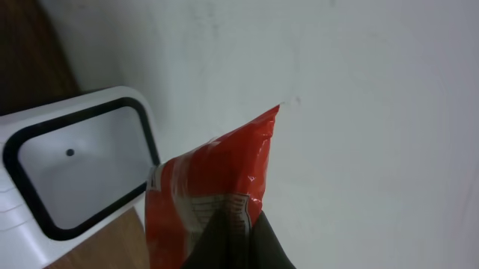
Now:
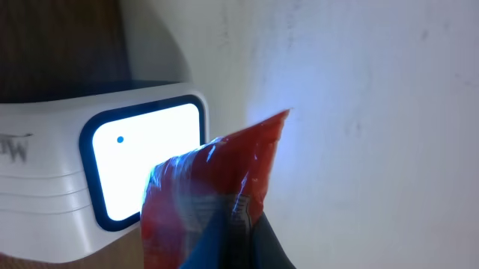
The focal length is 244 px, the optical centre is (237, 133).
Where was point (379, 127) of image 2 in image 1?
[315, 95]
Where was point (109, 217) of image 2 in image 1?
[58, 227]
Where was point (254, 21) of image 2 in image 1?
[176, 14]
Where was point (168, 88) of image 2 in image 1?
[98, 95]
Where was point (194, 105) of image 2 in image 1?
[131, 107]
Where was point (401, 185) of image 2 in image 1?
[349, 147]
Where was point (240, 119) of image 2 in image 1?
[189, 111]
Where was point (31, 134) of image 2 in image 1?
out of view
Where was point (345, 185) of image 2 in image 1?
[299, 156]
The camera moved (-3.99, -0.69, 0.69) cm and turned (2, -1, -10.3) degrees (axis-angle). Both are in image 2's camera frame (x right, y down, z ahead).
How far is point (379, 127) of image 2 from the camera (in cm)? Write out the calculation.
In image 1: (315, 95)
Lens distortion: small
With the camera's turn undone = (315, 95) rotated by (-2, 1, 10.3) degrees = (324, 118)
Disparity in x = 324 - 379 = -55 px
Pixels from centre = 324 - 237 = 87 px
Depth = (focal length * move right - pixels from centre * move ahead) / disparity = (244 * (-3.99) - 87 * 0.69) / (-55) = (-973.56 - 60.03) / (-55) = -1033.59 / (-55) = 18.8 cm
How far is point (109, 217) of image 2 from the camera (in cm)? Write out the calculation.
In image 1: (58, 227)
Lens distortion: small
With the camera's turn undone = (58, 227) rotated by (-2, 1, 10.3) degrees = (48, 202)
Disparity in x = 48 - 109 = -61 px
Pixels from centre = 48 - 237 = -189 px
Depth = (focal length * move right - pixels from centre * move ahead) / disparity = (244 * (-3.99) - (-189) * 0.69) / (-61) = (-973.56 - (-130.41)) / (-61) = -843.15 / (-61) = 13.8 cm
